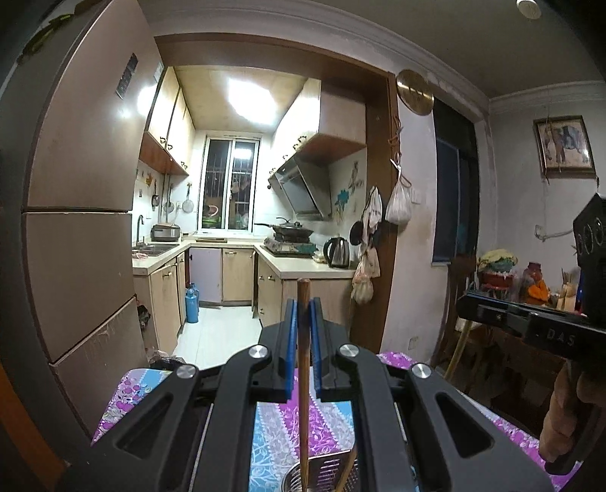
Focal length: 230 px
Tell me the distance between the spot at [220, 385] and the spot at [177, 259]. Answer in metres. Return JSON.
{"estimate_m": 2.08}
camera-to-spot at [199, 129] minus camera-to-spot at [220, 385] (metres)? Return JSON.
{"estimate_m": 2.63}
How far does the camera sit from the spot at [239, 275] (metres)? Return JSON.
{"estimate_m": 2.70}
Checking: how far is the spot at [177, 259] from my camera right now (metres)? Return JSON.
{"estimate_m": 1.84}
